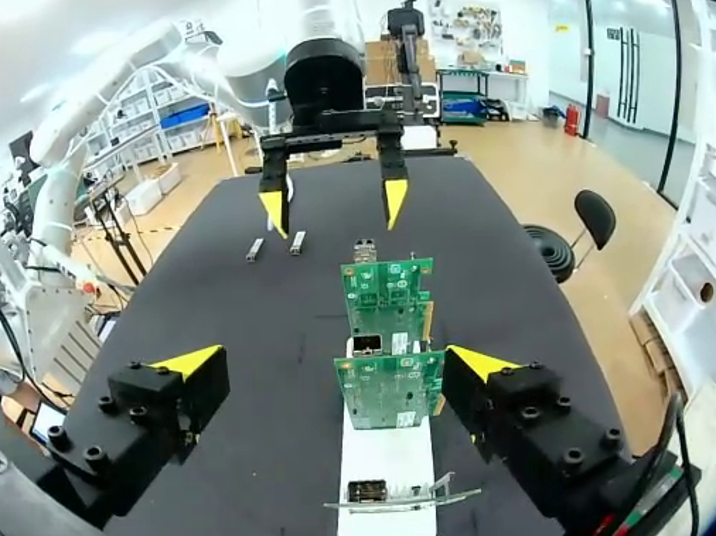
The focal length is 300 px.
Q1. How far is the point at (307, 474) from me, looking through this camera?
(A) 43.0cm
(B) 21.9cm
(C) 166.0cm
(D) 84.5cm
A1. (B) 21.9cm

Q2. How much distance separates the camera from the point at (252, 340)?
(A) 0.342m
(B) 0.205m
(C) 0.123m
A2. (A) 0.342m

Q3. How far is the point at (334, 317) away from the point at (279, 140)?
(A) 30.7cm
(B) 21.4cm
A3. (B) 21.4cm

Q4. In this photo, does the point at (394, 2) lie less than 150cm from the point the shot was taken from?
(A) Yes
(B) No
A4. (B) No

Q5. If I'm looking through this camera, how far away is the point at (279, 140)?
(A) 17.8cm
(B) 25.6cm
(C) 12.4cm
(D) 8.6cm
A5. (B) 25.6cm

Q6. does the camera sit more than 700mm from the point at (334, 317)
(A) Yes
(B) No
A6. (B) No

